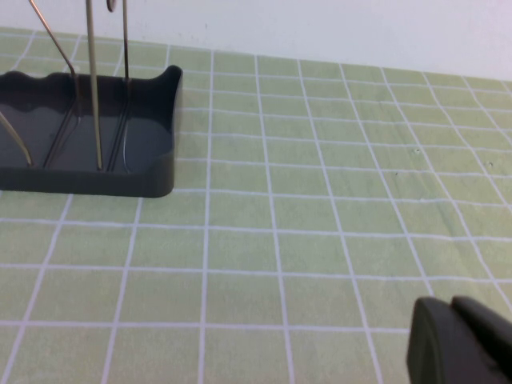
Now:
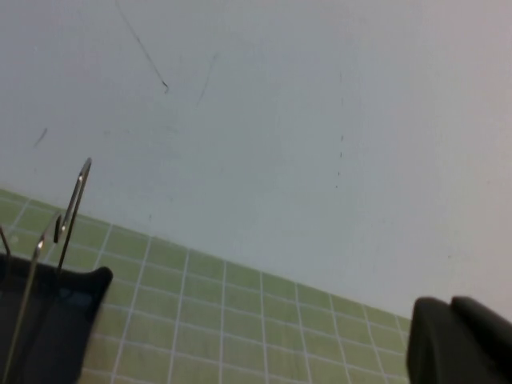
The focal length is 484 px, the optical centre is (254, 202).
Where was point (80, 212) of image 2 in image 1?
[134, 39]
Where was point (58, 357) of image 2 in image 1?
[149, 152]
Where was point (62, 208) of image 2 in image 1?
[115, 38]
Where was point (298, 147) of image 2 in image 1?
out of view
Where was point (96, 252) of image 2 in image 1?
[160, 69]
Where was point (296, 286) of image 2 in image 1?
[381, 70]
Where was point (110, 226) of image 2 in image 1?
[168, 47]
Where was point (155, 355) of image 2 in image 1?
[246, 141]
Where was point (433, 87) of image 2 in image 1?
out of view
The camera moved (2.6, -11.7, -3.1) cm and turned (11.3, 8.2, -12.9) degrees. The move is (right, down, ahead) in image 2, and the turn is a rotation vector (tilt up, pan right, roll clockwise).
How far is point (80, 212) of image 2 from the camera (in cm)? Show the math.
In image 1: (134, 39)
Lens distortion: small
With the camera's turn undone = (134, 39) rotated by (-11.3, -8.2, 12.9) degrees = (95, 105)
Shift in y = 105 - 212 = -107 px
Pixels from centre = 105 - 202 = -97 px
Depth = (focal length * move down - pixels from centre * move ahead) / shift = (484 * (-11.7) - (-97) * (-3.1)) / (-107) = (-5662.8 - 300.7) / (-107) = -5963.5 / (-107) = 55.7 cm
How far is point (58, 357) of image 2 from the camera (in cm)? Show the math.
In image 1: (149, 152)
Lens distortion: small
With the camera's turn undone = (149, 152) rotated by (-11.3, -8.2, 12.9) degrees = (79, 216)
Shift in y = 216 - 357 = -141 px
Pixels from centre = 216 - 202 = 14 px
Depth = (focal length * move down - pixels from centre * move ahead) / shift = (484 * (-11.7) - 14 * (-3.1)) / (-141) = (-5662.8 - (-43.4)) / (-141) = -5619.4 / (-141) = 39.9 cm
